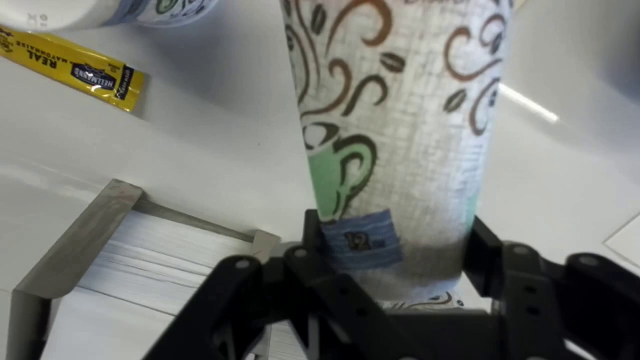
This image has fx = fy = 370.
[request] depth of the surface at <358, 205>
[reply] 12.1 cm
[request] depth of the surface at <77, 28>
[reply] 12.4 cm
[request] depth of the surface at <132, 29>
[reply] 22.1 cm
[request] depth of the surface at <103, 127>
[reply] 25.4 cm
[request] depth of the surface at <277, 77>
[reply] 23.8 cm
